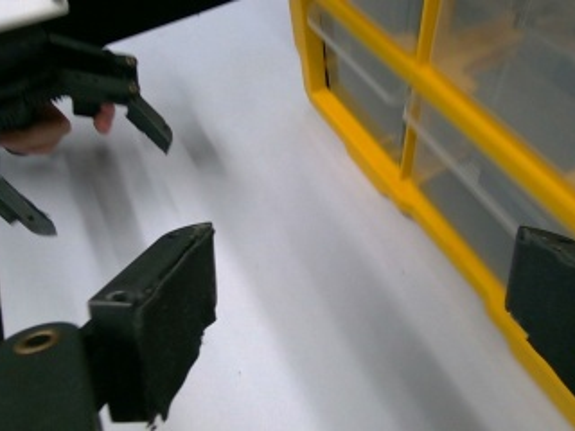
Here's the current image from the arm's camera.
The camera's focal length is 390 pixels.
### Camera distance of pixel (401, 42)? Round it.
21 cm.

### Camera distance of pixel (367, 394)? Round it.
23 cm.

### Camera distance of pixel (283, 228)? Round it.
30 cm.

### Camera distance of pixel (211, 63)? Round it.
43 cm.

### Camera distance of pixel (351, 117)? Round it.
32 cm.

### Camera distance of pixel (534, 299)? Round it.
8 cm.

